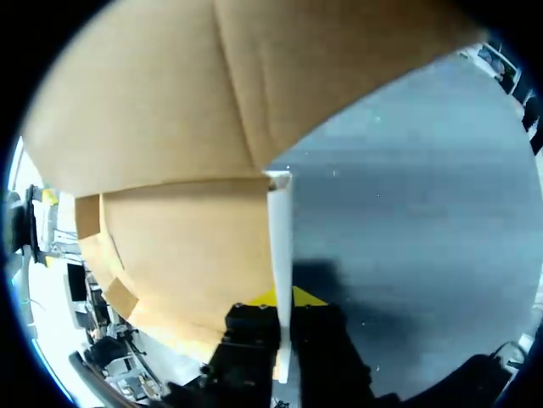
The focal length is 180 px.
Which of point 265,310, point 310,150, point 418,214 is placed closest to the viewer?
point 265,310

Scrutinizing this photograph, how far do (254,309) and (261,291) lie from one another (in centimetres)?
3.4

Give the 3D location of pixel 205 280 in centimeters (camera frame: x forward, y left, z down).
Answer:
(11.4, 5.6, 4.5)

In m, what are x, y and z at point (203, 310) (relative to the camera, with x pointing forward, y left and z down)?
(0.125, 0.068, 0.078)

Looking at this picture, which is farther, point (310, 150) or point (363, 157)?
point (310, 150)

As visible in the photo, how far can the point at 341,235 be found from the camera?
0.154 m

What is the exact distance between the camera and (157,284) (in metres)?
0.125

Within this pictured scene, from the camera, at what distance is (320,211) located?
0.539ft

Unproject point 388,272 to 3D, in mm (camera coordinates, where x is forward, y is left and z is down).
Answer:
(134, -93, 48)

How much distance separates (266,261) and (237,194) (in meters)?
0.042

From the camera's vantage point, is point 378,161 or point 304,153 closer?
point 378,161

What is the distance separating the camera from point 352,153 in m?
0.162

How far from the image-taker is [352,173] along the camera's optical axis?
159mm

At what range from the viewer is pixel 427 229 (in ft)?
0.413

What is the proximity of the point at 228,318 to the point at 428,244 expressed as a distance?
0.169 metres

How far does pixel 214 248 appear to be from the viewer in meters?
0.105

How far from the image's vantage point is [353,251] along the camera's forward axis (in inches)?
5.82

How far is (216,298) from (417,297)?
17.6 centimetres

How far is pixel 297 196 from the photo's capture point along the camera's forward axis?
0.174 m

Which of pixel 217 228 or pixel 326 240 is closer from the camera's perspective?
pixel 217 228

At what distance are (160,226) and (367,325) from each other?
0.635 ft

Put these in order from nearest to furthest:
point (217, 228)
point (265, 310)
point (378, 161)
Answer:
1. point (265, 310)
2. point (217, 228)
3. point (378, 161)

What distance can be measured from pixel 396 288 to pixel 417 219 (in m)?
0.066
